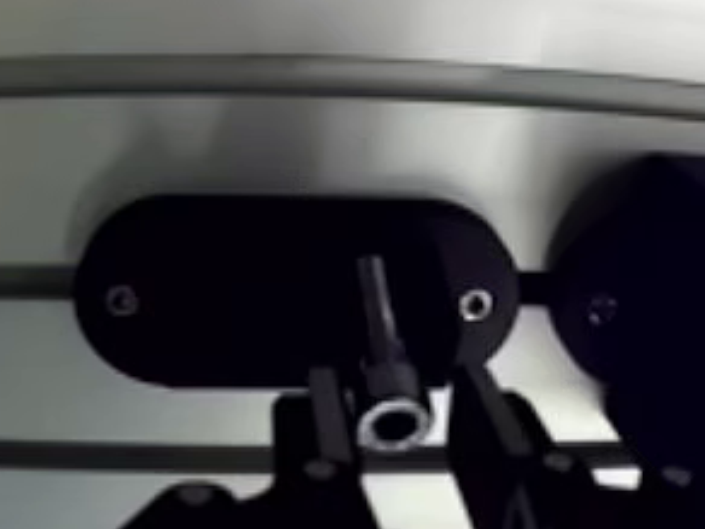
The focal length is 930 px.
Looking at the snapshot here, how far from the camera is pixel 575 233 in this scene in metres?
0.226

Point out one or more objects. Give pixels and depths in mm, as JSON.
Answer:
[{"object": "flat oval plate", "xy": [206, 288], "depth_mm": 202}]

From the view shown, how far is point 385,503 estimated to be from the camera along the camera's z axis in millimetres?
250

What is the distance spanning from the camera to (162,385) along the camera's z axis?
0.686ft

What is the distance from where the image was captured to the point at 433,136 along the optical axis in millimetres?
212

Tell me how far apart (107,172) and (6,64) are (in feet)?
0.114

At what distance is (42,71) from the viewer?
19.9cm

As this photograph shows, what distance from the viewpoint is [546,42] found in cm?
20.5

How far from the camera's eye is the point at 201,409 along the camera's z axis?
23.2 centimetres

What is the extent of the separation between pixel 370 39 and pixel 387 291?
0.055m

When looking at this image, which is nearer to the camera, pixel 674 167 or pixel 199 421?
pixel 674 167

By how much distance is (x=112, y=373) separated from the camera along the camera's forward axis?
22.4 cm

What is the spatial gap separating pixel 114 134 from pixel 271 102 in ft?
0.118

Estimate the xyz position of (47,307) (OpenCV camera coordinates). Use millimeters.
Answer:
(-74, 10, 216)

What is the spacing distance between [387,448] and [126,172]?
8.6cm

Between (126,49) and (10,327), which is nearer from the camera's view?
(126,49)

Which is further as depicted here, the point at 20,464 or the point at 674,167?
the point at 20,464

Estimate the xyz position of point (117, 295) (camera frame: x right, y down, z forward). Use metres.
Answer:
(-0.052, 0.007, 0.201)
